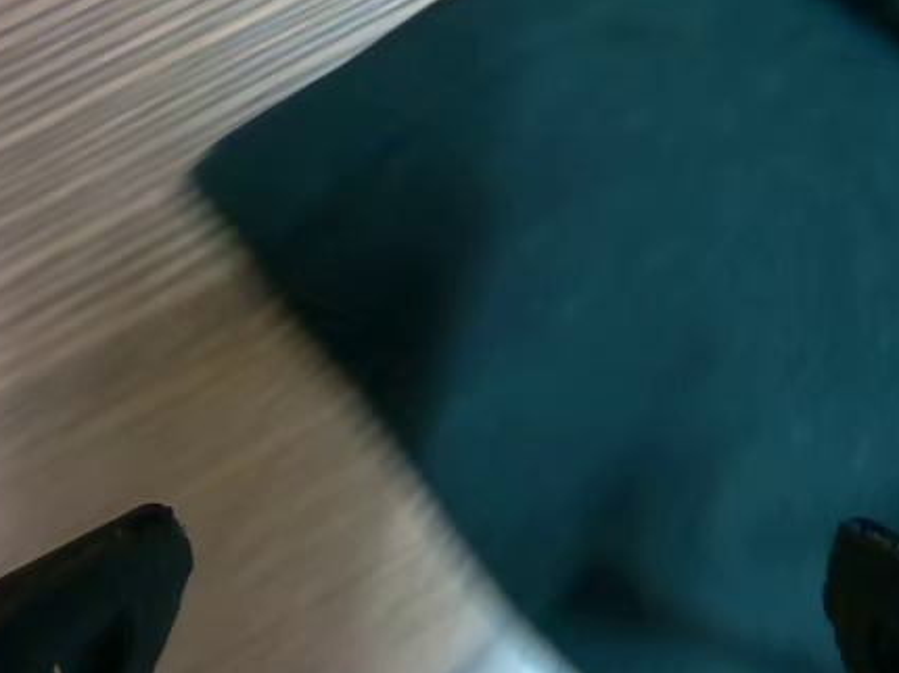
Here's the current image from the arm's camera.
Operator: Tell me the sideways offset of the dark cloth located at column 707, row 224 relative to the end effector. (in metres)
Robot: 0.049 m right
Operator: Along the approach axis, how far is the dark cloth located at column 707, row 224 ahead of the jaws? (in metres)
Robot: 0.084 m
